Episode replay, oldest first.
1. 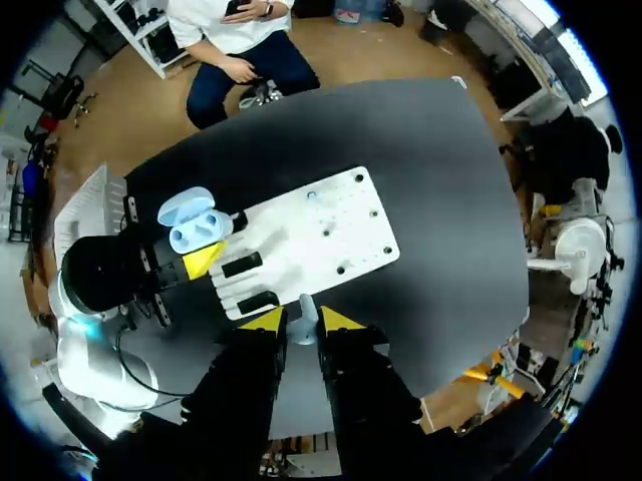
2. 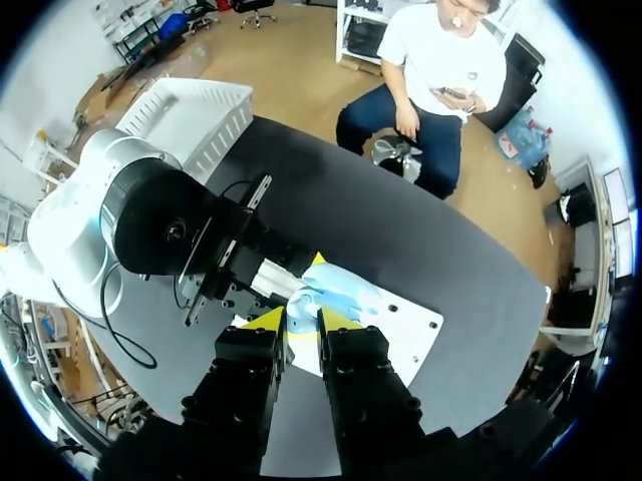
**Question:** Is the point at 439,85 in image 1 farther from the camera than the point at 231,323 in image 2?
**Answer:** yes

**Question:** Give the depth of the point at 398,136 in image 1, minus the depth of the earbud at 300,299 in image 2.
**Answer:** 22.0 centimetres

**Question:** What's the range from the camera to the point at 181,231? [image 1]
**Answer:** around 14.3 centimetres

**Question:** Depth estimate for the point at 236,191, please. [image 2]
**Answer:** around 33.6 centimetres

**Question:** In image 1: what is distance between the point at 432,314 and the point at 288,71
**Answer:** around 85.8 centimetres

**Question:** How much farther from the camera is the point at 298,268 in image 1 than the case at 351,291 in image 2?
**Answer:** 20.6 centimetres

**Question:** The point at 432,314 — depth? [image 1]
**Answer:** around 31.9 centimetres

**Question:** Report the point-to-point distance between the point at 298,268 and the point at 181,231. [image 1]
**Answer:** around 20.0 centimetres

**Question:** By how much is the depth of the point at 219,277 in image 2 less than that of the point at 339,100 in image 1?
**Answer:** 19.6 centimetres

